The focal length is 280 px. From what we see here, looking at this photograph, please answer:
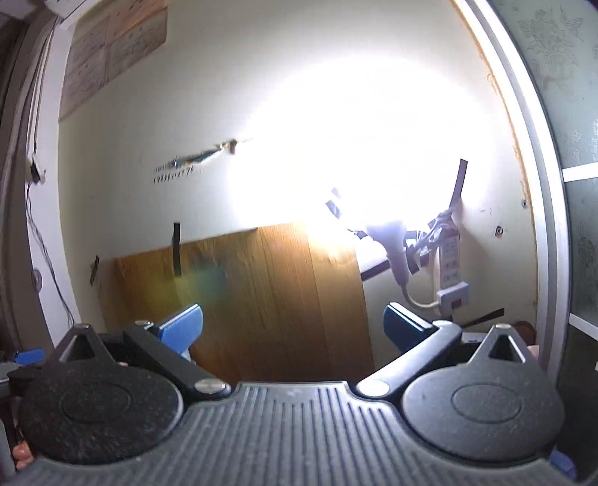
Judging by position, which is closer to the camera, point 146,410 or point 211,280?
point 146,410

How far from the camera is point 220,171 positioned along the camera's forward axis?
58.9 centimetres

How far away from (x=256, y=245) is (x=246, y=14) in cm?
59.8

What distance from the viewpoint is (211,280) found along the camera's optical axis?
1.971ft

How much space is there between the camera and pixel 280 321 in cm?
56.1

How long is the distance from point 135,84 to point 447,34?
836 mm

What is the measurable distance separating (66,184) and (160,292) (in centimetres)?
55.8

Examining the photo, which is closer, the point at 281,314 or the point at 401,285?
the point at 401,285

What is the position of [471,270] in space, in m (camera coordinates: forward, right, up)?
(0.486, 0.370, -0.063)

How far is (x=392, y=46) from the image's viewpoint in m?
0.479

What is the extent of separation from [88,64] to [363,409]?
1.204 metres

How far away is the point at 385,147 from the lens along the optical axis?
0.509m

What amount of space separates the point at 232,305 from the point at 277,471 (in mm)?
580

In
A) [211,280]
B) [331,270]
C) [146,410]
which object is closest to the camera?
[146,410]

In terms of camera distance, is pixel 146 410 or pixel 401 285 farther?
pixel 401 285

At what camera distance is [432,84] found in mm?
470

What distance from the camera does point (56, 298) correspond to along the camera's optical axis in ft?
2.191

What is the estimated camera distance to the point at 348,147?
52.5 cm

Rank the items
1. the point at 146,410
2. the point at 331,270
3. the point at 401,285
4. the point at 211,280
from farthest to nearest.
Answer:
the point at 211,280 → the point at 331,270 → the point at 401,285 → the point at 146,410

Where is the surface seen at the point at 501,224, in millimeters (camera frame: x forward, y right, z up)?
(463, 438, 32)

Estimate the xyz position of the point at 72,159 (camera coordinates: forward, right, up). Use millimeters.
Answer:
(706, -747, 276)

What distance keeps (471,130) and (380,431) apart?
0.611 meters

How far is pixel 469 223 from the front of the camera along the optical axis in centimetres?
48.2
